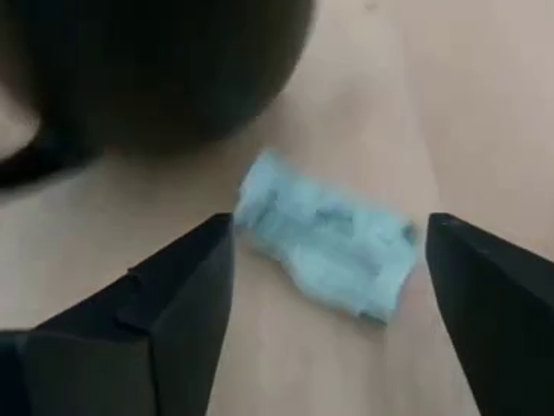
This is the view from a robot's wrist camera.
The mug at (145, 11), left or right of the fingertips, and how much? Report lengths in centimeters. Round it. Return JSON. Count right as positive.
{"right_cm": -4}
